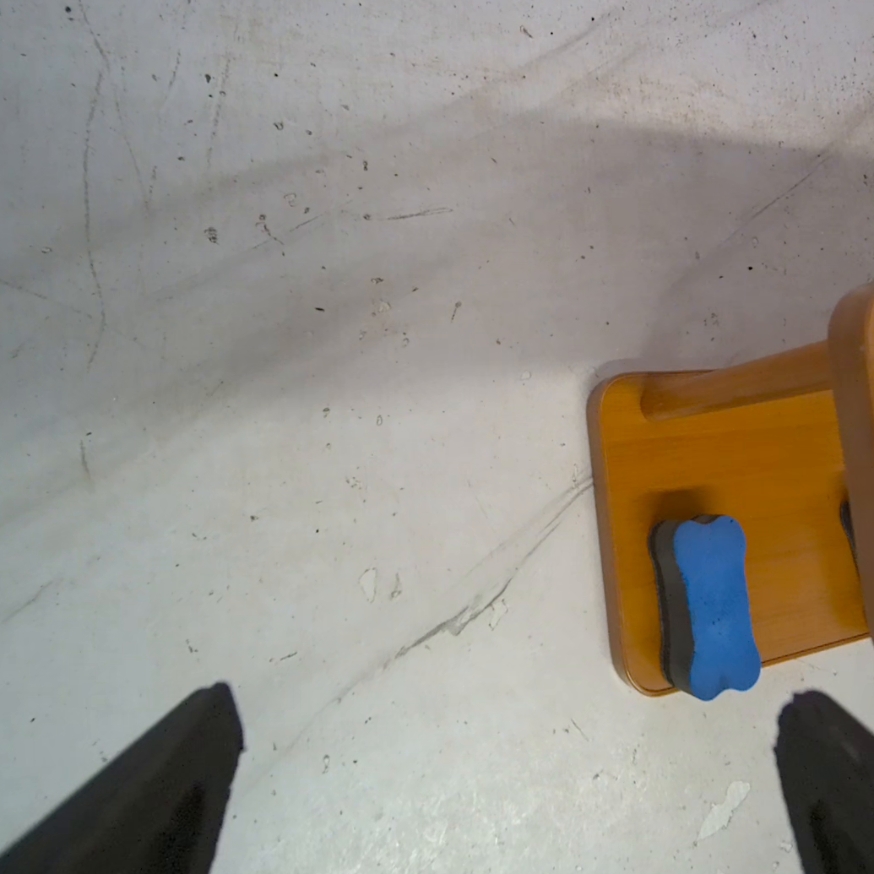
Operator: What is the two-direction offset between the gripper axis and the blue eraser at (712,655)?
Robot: right by 3.3 inches and down by 4.3 inches
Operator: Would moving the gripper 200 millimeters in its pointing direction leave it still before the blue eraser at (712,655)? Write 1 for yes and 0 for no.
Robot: 0
